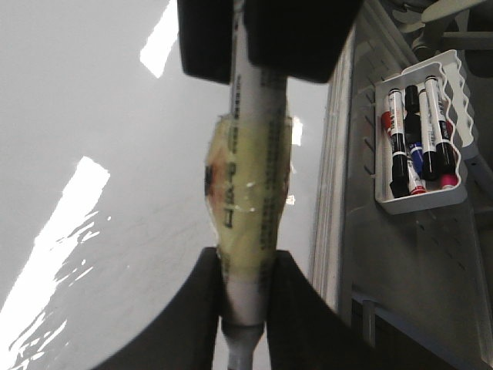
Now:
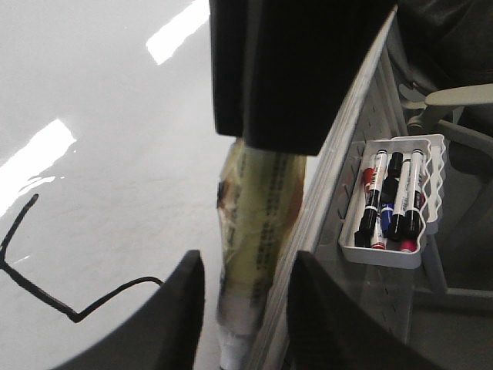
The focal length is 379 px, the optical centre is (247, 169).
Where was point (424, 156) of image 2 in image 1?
[439, 81]
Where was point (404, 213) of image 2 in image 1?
[434, 149]
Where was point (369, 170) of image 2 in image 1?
[386, 114]
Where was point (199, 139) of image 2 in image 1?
[194, 152]
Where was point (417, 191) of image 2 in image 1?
[441, 121]
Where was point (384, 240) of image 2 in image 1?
[422, 182]
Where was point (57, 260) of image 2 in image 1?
[90, 321]
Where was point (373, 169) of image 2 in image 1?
[390, 112]
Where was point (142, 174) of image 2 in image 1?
[147, 207]
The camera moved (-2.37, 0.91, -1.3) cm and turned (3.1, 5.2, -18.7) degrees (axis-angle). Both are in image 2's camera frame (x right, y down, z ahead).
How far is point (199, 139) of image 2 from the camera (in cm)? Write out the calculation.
Same point in image 1: (194, 152)
Lens distortion: small
With the camera's turn undone = (194, 152) rotated by (-3.1, -5.2, 18.7) degrees = (164, 150)
Shift in x = 164 − 199 = -35 px
Pixels from centre = 164 − 247 = -83 px
Depth = (focal length × move right − pixels from centre × move ahead) / shift = (379 × (-2.37) − (-83) × (-1.3)) / (-35) = (-898.23 − 107.9) / (-35) = -1006.13 / (-35) = 28.7 cm
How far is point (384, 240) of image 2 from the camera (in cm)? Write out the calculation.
Same point in image 1: (422, 182)
Lens distortion: small
With the camera's turn undone = (422, 182) rotated by (-3.1, -5.2, 18.7) degrees = (367, 250)
Shift in x = 367 − 384 = -17 px
Pixels from centre = 367 − 247 = 120 px
Depth = (focal length × move right − pixels from centre × move ahead) / shift = (379 × (-2.37) − 120 × (-1.3)) / (-17) = (-898.23 − (-156)) / (-17) = -742.23 / (-17) = 43.7 cm
